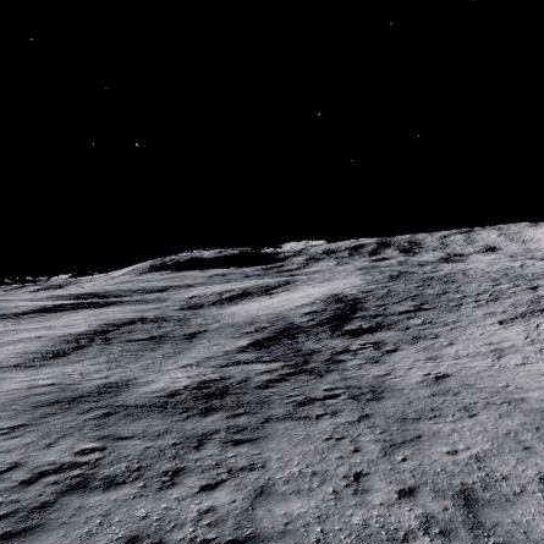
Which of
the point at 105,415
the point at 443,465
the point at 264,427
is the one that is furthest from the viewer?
the point at 105,415

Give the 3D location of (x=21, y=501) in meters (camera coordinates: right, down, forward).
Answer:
(-5.22, 4.78, 8.05)

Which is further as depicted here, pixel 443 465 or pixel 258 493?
pixel 443 465

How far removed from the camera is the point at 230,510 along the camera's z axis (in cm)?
794

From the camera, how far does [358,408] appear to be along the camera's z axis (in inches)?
530

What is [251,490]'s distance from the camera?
8.62 metres

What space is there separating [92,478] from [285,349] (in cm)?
1451

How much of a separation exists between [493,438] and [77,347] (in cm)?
2198

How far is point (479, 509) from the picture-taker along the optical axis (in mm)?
8146

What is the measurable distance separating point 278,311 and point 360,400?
19837 mm

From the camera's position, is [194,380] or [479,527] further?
[194,380]

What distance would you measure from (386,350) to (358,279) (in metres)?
29.1

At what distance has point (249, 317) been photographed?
1268 inches

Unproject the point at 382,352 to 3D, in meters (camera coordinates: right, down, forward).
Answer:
(5.55, 4.16, 20.95)

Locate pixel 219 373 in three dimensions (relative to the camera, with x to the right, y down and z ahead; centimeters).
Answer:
(-248, 467, 1810)

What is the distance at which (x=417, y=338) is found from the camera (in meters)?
23.2

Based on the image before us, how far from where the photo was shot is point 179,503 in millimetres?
8141

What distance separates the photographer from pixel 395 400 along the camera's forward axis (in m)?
14.3

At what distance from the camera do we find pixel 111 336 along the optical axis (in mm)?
26971

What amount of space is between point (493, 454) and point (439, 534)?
3.84 m

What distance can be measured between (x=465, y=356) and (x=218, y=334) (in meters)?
14.9

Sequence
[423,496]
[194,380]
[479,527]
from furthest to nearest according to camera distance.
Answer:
[194,380] > [423,496] > [479,527]

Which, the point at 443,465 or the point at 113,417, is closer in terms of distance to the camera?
the point at 443,465
